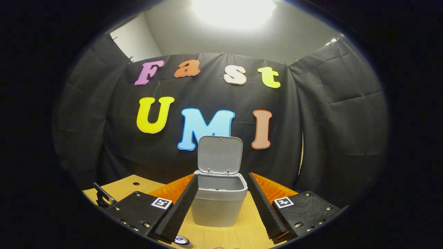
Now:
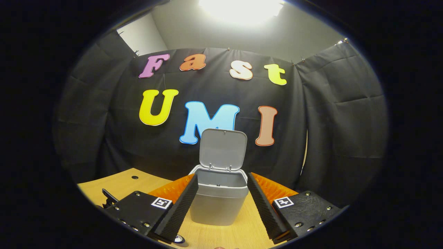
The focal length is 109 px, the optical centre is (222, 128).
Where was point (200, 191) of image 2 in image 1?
[200, 194]
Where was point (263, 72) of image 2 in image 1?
[256, 75]
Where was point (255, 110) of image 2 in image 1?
[251, 114]
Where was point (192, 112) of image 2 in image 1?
[189, 119]
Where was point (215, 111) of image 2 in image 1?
[211, 117]
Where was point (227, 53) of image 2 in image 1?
[220, 58]
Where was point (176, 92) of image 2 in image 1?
[172, 99]
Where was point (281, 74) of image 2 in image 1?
[274, 76]
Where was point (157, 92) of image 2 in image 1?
[153, 99]
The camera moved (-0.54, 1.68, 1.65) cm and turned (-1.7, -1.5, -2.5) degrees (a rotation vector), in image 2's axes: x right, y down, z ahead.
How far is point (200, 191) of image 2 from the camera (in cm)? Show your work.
Match in image 1: (200, 194)
Lens distortion: too large to triangulate
Estimated depth: about 24.5 cm
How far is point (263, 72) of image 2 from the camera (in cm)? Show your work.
Match in image 1: (256, 75)
Lens distortion: too large to triangulate
Estimated depth: about 73.3 cm
